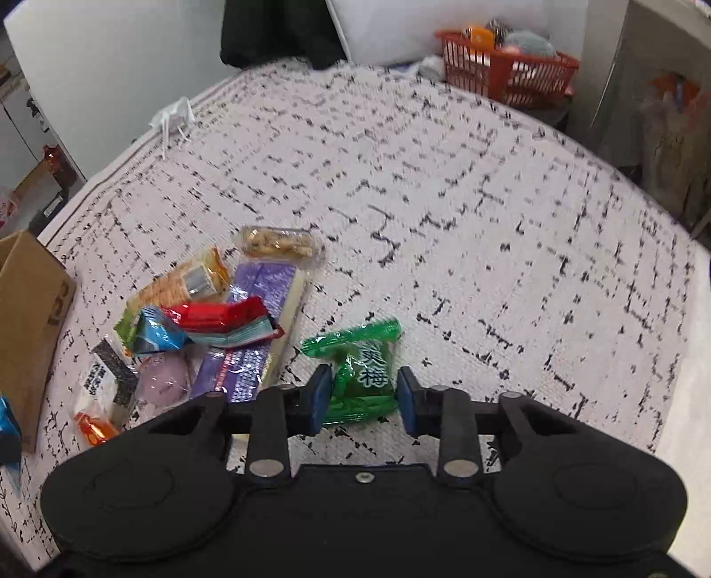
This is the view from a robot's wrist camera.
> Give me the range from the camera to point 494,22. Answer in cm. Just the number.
35.8
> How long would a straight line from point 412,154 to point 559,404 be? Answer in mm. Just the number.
245
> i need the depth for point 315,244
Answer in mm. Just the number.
226
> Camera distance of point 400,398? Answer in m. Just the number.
0.118
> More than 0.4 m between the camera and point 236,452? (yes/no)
no
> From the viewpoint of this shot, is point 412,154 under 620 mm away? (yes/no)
yes
